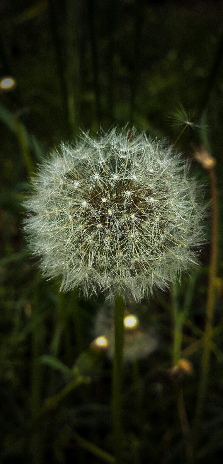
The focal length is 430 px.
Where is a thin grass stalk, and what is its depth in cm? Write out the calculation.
Pixel: (209, 316)
Edges: (195, 448), (213, 170)
Span in pixels = √((213 − 195)² + (448 − 170)²) = 279 px
True span ≈ 10.2 cm
Distance from the camera = focal length × true span / span in pixels = 430 × 10.2 / 279 = 15.7 cm
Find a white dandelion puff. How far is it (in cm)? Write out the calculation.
Pixel: (115, 215)
Edges: (28, 214), (203, 216)
Span in pixels = √((203 − 28)² + (216 − 214)²) = 175 px
True span ≈ 4.7 cm
Distance from the camera = focal length × true span / span in pixels = 430 × 4.7 / 175 = 11.5 cm
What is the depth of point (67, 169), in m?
0.12
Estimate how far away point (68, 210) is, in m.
0.12
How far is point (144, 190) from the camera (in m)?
0.12
